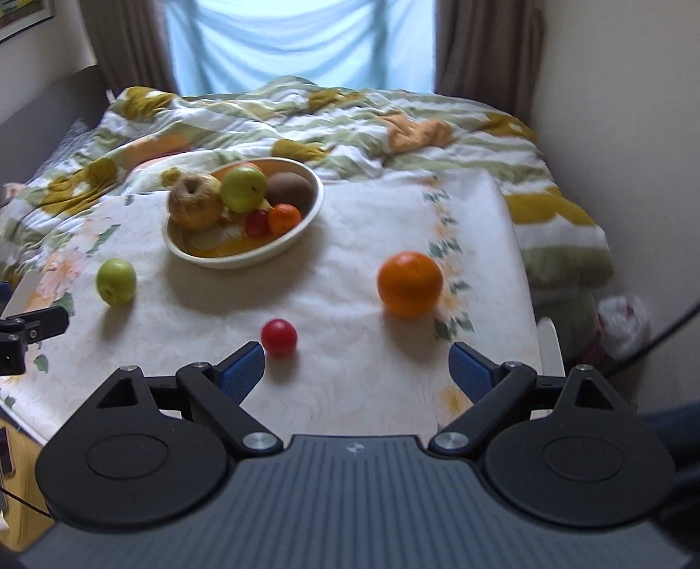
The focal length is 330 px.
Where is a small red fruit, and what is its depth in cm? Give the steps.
Location: (278, 336)
Endpoints: (279, 318), (279, 358)
Size in pixels = 358 − 318 = 40 px
True size ≈ 3.2 cm
Distance from the camera = focal length × true size / size in pixels = 330 × 3.2 / 40 = 26.4 cm
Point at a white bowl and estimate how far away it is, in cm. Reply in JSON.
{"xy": [248, 256], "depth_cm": 29.0}
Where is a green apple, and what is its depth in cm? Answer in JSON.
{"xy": [116, 280], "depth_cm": 27.0}
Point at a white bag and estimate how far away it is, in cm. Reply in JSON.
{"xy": [623, 323], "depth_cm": 52.5}
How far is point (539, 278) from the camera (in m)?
0.474
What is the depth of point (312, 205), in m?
0.349
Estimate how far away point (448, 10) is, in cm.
94.7
